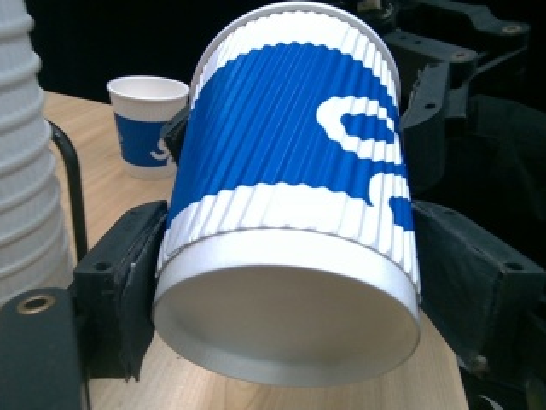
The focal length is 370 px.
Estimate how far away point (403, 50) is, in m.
0.138
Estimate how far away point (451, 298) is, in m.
0.079
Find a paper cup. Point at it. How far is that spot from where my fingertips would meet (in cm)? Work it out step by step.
Where the fingertips would meet: at (279, 229), depth ≈ 11.4 cm
Paper cup: at (289, 294), depth ≈ 6.4 cm
Forward = object depth - fingertip depth = 6.4 - 11.4 = -5.0 cm
Right of the fingertips ≈ -0.2 cm
Down from the fingertips ≈ 0.8 cm
Straight-line distance = √(forward² + right² + down²) = √((-5.0)² + (-0.2)² + 0.8²) = 5.1 cm
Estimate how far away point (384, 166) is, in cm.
7.5
